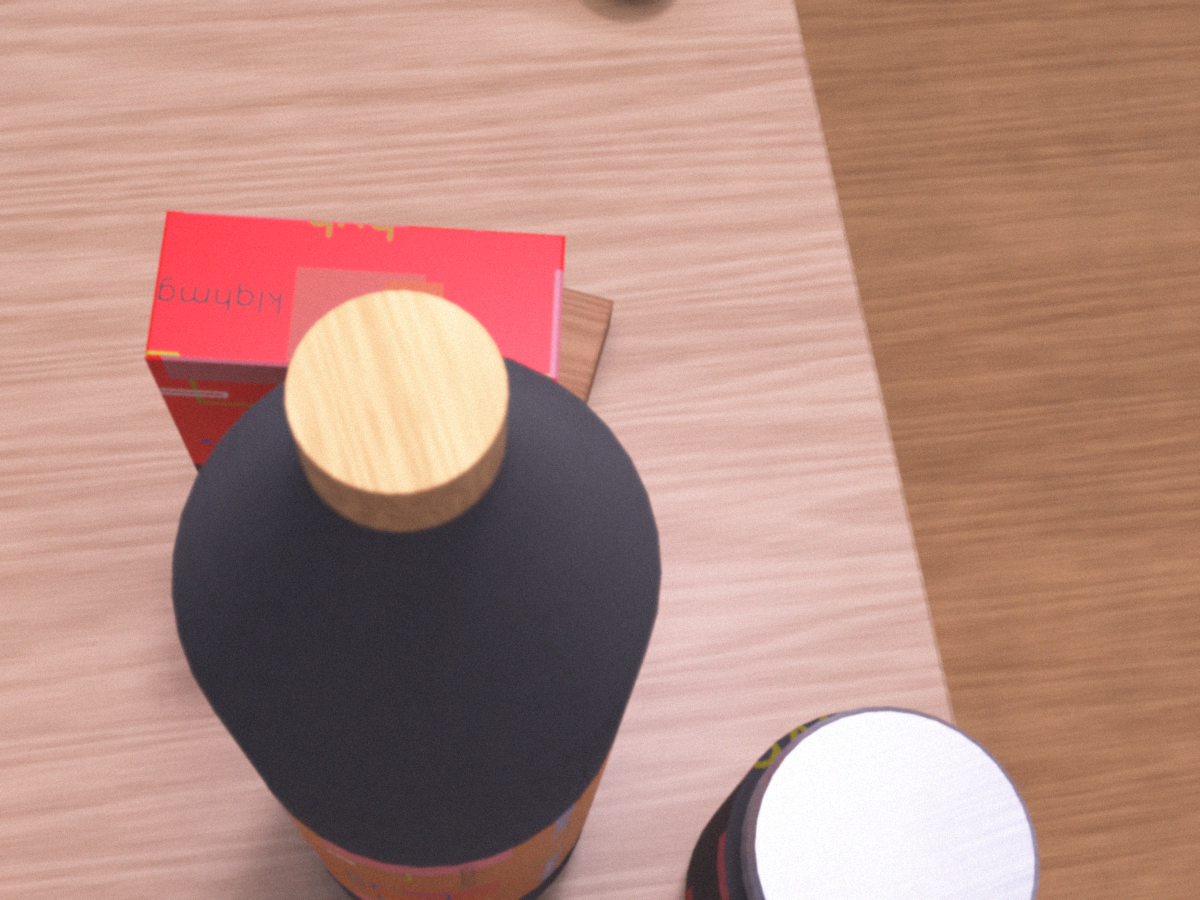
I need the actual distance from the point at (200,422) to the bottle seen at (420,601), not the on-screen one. 172 millimetres
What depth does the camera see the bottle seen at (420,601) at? 247 millimetres
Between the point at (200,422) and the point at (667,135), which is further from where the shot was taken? The point at (667,135)
